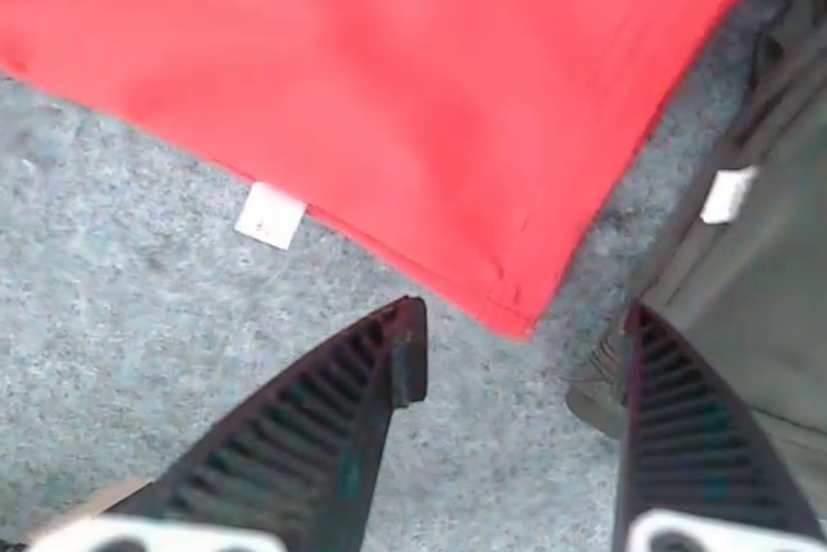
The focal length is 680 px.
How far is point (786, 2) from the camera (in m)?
0.186
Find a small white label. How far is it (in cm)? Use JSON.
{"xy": [270, 217], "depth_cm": 21.0}
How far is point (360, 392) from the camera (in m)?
0.104
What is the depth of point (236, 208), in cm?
20.9
